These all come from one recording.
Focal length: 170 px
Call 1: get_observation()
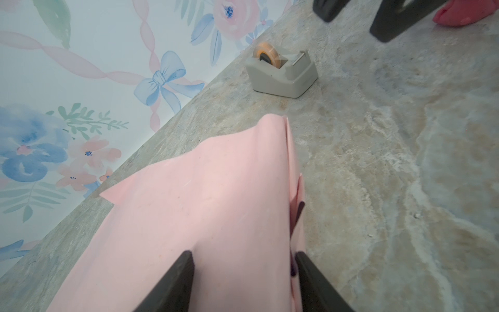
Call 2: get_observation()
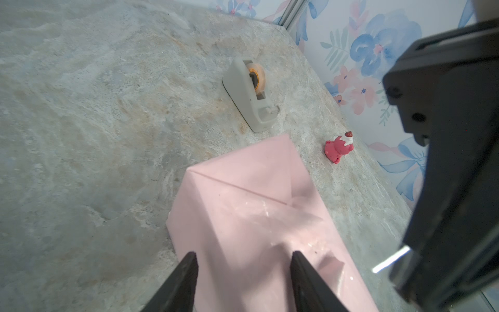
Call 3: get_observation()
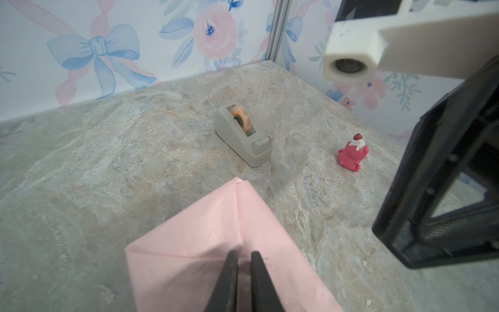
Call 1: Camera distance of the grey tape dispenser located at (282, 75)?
around 10.1 inches

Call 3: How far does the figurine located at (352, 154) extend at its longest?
around 2.5 inches

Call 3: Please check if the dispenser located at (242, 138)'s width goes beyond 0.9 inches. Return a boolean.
true

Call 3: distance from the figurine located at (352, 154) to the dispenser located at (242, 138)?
around 7.9 inches

